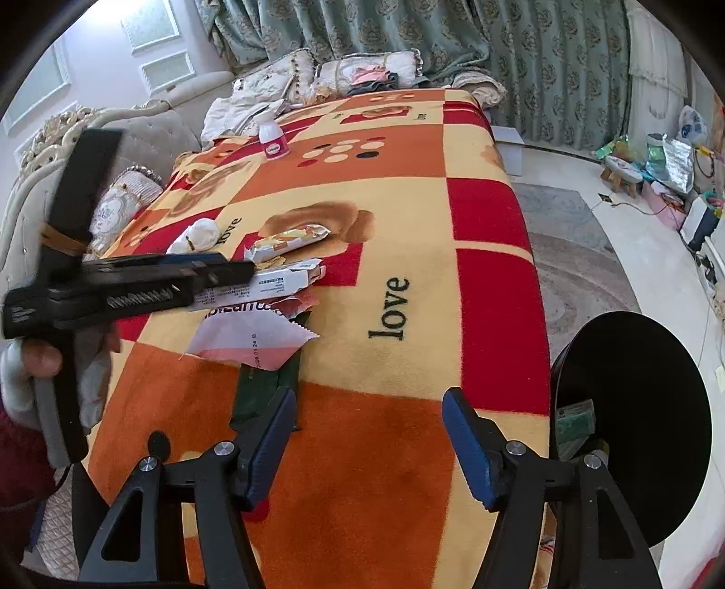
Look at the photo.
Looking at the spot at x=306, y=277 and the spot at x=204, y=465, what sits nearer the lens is the spot at x=204, y=465.
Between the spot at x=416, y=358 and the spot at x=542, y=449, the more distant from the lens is the spot at x=416, y=358.
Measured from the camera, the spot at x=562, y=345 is 62.8 cm away.
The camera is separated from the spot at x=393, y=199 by 28.5 cm.
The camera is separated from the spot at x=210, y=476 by 6.1 cm.
